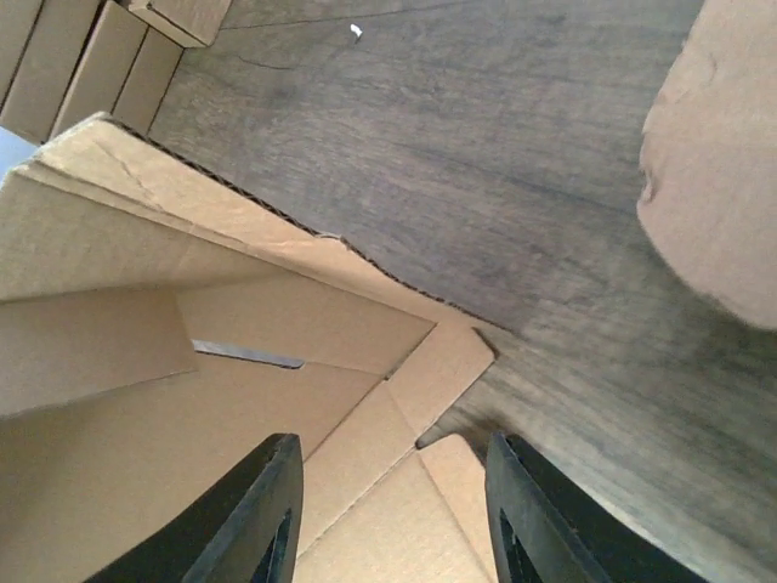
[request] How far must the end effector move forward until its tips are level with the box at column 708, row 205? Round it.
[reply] 4 cm.
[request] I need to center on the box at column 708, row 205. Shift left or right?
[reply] That's right.
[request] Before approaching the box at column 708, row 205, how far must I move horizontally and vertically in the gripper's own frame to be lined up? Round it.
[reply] Move the gripper 8 cm to the right and 4 cm up.
